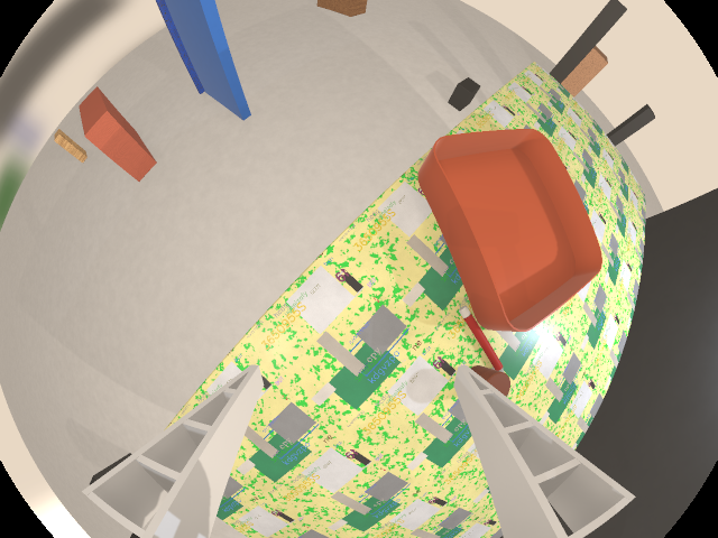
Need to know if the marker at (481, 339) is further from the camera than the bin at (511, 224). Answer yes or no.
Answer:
no
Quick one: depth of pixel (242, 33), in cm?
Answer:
approx. 151.6 centimetres
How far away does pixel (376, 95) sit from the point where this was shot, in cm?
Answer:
approx. 143.8 centimetres
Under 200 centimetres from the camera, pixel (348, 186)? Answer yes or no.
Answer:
yes
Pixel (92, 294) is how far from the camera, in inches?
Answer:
approx. 39.7 inches
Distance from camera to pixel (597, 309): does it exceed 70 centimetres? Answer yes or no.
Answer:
no
